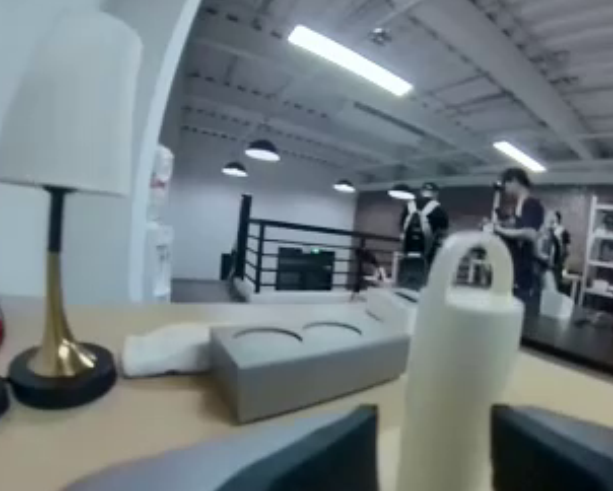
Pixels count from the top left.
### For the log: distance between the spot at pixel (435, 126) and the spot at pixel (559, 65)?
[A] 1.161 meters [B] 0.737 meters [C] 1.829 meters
[C] 1.829 meters

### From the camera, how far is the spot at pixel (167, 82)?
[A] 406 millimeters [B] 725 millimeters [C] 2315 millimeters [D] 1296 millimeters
[D] 1296 millimeters

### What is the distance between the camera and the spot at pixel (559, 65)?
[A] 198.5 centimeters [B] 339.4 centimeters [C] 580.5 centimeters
[A] 198.5 centimeters

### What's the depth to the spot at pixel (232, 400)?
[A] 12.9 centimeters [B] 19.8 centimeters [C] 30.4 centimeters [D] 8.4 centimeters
[C] 30.4 centimeters

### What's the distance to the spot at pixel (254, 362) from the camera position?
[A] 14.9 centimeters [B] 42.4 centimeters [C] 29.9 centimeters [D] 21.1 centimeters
[C] 29.9 centimeters

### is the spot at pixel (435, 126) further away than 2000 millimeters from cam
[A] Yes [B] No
[A] Yes

